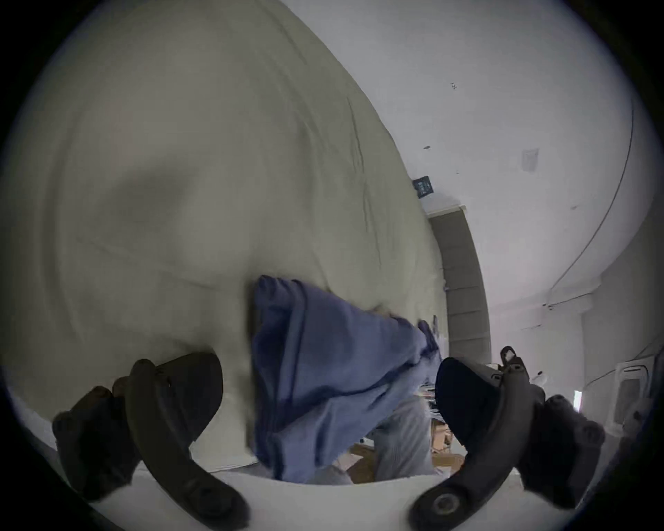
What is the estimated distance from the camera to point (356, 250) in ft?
0.768

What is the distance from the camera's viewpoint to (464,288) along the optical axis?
3.422 ft

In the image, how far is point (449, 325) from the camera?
1005mm

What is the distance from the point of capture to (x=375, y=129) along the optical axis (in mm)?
538

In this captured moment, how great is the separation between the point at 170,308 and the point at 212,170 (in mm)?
86

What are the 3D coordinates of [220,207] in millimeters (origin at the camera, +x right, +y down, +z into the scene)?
(-68, -35, 103)

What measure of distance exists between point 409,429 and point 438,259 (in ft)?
3.275

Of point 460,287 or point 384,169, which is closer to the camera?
point 384,169

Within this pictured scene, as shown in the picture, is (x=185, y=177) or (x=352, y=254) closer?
(x=185, y=177)

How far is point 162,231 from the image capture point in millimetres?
73

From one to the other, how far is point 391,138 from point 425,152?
31.2 centimetres

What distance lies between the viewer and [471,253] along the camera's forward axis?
111.0cm

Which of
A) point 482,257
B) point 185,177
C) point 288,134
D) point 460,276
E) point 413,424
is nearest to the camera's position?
point 185,177

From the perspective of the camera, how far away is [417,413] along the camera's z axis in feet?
1.273

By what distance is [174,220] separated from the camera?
79mm

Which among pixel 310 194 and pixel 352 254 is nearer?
pixel 310 194

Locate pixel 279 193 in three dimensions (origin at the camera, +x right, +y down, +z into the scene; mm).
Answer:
(-42, -58, 145)

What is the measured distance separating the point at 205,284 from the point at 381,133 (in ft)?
2.612

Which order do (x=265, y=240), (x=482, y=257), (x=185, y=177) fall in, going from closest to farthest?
(x=185, y=177) < (x=265, y=240) < (x=482, y=257)

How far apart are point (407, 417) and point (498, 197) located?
66.58 inches

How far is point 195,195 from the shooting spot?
9.0 centimetres

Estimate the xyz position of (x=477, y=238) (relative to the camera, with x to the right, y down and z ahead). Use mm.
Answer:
(1501, -294, 1655)

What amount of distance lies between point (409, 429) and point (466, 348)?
0.800 metres
